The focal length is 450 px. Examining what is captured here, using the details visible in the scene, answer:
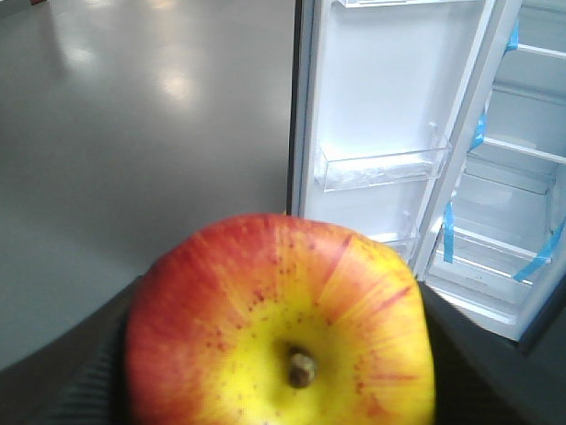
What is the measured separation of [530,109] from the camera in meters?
1.407

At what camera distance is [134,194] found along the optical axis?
193.9cm

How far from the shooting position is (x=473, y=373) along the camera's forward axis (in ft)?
0.253

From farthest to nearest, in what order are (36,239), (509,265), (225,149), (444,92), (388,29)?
(225,149)
(36,239)
(509,265)
(444,92)
(388,29)

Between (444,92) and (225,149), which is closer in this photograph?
(444,92)

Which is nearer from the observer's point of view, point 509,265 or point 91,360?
point 91,360

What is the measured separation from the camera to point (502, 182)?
1.534 meters

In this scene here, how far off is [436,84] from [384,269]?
90.0 centimetres

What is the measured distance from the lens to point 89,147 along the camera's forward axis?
2179 millimetres

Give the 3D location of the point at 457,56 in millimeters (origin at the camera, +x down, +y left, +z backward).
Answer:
(-296, -331, -857)

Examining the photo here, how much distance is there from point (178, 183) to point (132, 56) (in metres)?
1.335

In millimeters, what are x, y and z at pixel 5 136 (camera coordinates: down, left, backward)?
(-369, 1348, -2218)

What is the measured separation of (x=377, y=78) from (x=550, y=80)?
2.554 feet

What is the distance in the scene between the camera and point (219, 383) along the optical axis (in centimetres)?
8.6

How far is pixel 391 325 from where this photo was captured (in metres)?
0.089

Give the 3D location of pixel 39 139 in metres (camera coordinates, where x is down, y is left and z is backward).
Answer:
(-0.354, 1.181, -2.207)

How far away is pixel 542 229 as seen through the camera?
1388mm

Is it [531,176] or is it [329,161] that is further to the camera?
[531,176]

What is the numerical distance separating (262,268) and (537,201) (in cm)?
161.5

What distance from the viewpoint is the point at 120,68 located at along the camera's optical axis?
2751 mm

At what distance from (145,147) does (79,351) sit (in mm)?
2223

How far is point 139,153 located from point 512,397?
2215mm

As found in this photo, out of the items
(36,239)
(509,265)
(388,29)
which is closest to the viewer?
(388,29)
